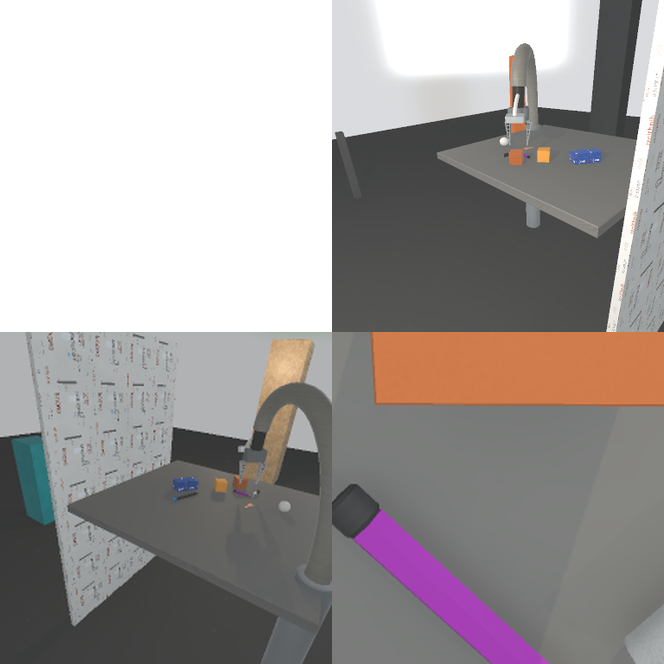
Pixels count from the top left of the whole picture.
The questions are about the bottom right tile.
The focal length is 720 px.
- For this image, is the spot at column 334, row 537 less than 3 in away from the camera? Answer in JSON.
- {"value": false}
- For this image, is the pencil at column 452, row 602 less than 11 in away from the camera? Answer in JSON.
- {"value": true}
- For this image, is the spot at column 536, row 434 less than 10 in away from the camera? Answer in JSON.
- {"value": true}
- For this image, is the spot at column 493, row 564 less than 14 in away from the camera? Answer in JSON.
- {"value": true}
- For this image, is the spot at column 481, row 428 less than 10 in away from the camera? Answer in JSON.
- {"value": true}
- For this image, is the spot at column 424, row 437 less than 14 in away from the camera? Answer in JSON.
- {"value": true}
